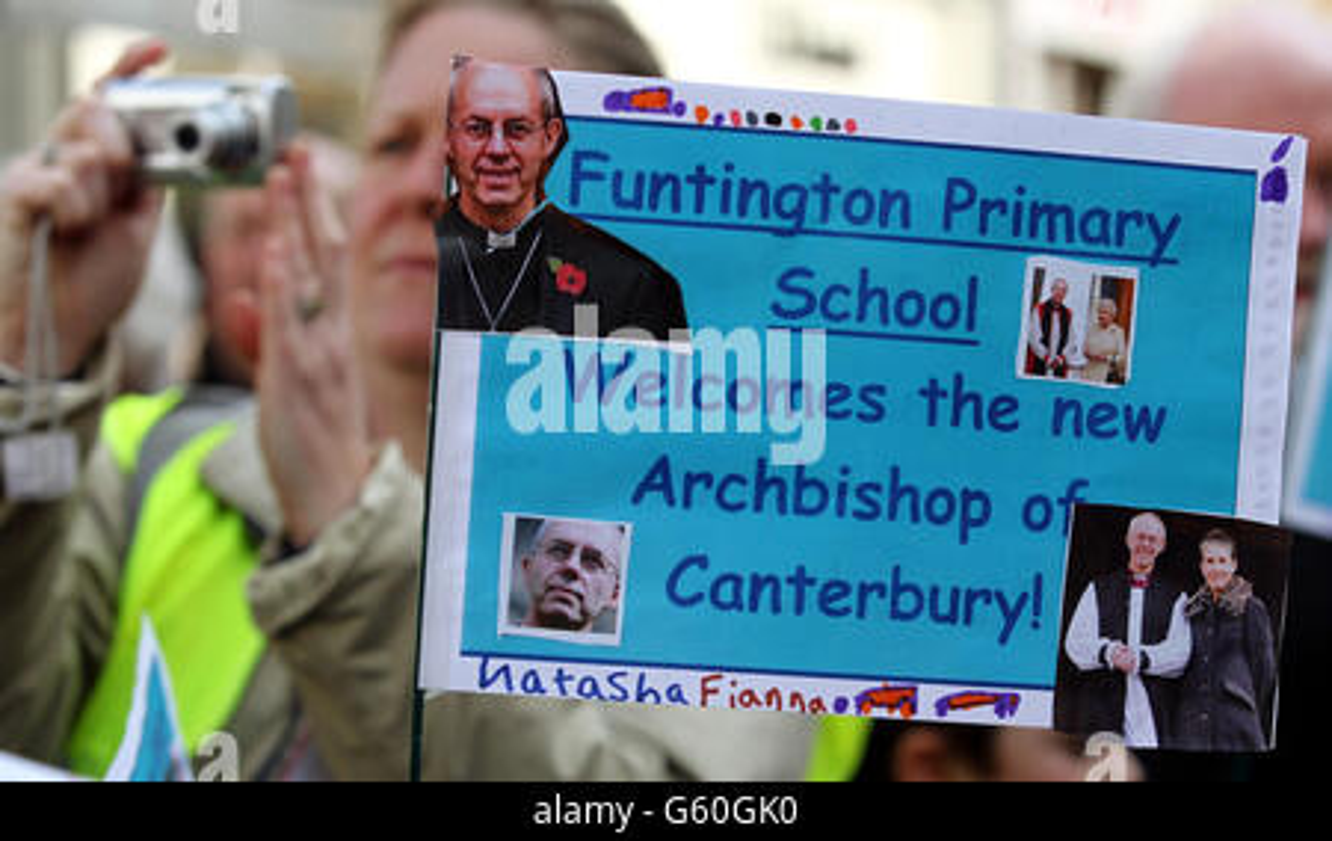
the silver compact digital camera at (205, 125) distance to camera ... 53 inches.
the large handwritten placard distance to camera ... 41 inches.
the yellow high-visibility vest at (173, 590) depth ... 57 inches.
